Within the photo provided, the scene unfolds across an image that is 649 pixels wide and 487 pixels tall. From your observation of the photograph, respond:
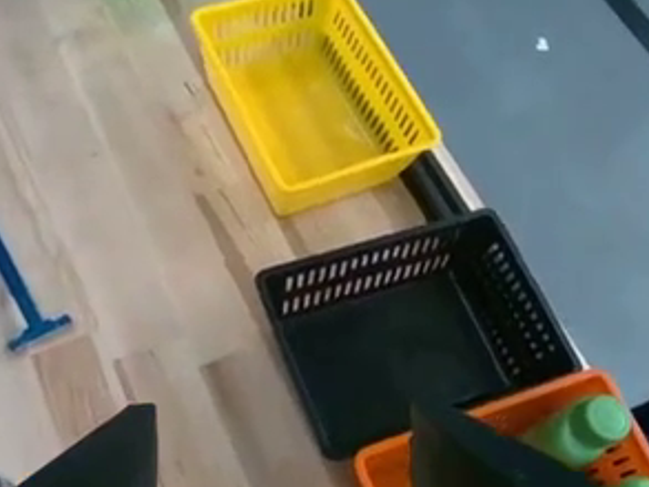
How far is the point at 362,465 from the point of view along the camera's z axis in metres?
0.359

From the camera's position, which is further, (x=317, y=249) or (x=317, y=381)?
(x=317, y=249)

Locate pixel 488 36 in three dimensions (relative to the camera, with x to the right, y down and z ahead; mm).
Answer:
(382, -493, 1831)

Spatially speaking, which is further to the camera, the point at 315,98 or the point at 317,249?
the point at 315,98

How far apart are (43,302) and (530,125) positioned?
1.474 metres

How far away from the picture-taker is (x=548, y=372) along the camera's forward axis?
42.8 cm

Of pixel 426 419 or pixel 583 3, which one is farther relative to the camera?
pixel 583 3

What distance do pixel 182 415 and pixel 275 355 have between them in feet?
0.223

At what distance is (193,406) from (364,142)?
225 mm

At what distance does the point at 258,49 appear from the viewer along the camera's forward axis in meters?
0.528

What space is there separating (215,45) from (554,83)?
4.731 feet

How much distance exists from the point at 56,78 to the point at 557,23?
1632mm

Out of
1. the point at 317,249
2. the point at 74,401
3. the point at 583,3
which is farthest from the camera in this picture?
the point at 583,3

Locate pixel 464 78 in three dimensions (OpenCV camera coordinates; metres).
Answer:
(0.313, -0.378, 1.752)

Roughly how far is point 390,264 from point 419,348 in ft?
0.186

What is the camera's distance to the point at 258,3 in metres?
0.497

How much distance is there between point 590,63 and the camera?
184.4cm

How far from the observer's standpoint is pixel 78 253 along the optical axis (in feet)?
1.449

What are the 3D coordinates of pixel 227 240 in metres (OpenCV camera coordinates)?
(-0.065, -0.002, 0.467)

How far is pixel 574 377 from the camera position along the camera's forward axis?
0.400 meters

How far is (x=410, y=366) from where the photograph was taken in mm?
447

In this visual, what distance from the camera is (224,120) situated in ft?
1.685

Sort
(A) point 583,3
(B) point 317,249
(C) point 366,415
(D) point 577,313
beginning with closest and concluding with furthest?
(C) point 366,415
(B) point 317,249
(D) point 577,313
(A) point 583,3
